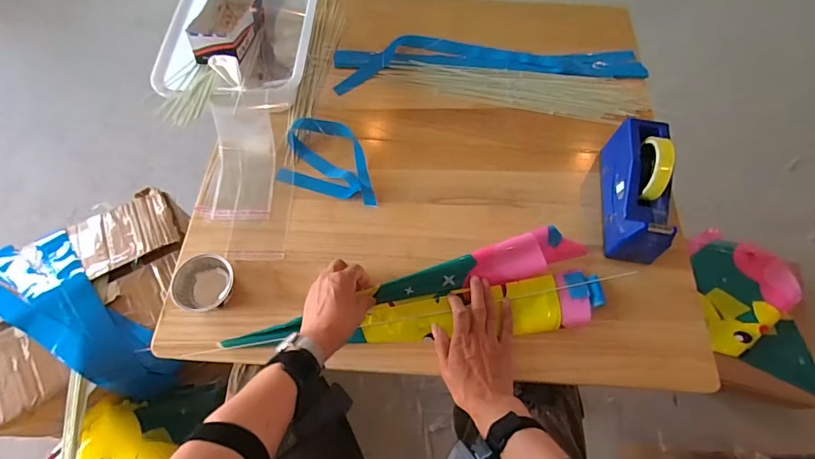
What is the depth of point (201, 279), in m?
0.592
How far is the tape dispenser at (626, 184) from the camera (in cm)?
64.1
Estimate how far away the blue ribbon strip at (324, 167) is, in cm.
72.7
